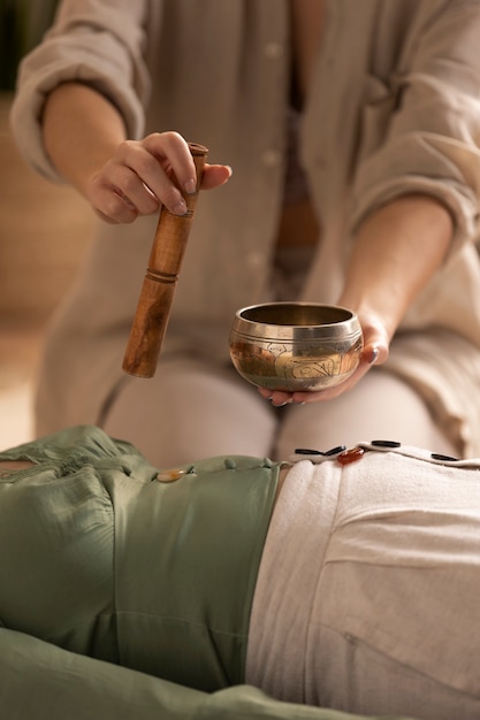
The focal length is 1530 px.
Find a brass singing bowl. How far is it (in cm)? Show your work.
Position in the image: (295, 345)
Endpoints: (230, 344), (363, 345)
Size in pixels = sqrt((363 - 230)^2 + (345 - 344)^2) = 133 px
Real size ≈ 10.2 cm
Distance from the camera = focal length * real size / size in pixels = 1530 * 10.2 / 133 = 117.3 cm
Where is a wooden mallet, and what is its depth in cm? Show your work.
Position in the image: (161, 281)
Endpoints: (136, 375), (198, 145)
Size in pixels = sqrt((198 - 136)^2 + (375 - 145)^2) = 238 px
Real size ≈ 18.5 cm
Distance from the camera = focal length * real size / size in pixels = 1530 * 18.5 / 238 = 118.9 cm
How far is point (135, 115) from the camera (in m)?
1.561
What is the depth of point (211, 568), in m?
1.080
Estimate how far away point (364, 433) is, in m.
1.522
